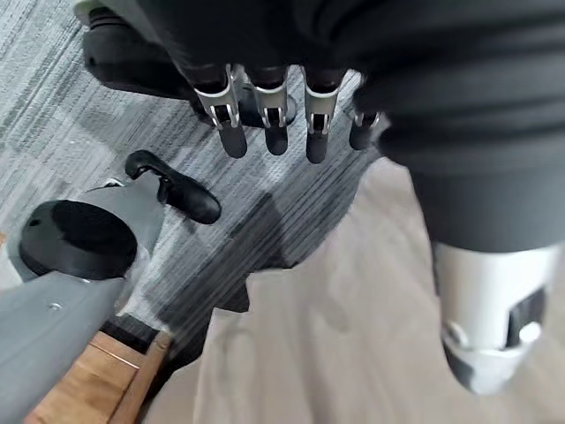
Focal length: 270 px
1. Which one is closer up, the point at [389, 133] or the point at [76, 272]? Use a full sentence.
When the point at [389, 133] and the point at [76, 272] are compared by distance to the camera, the closer is the point at [389, 133].
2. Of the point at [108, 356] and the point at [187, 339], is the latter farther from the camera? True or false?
true
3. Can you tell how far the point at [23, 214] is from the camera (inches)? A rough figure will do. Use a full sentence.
The estimated depth of the point at [23, 214] from the camera is 25 inches.
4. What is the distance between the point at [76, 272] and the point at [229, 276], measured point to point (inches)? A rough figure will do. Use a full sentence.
A straight line from the point at [76, 272] to the point at [229, 276] would be 19 inches long.
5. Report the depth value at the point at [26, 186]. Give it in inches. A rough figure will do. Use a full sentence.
The point at [26, 186] sits 24 inches from the camera.
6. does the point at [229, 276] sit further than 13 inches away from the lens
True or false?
true
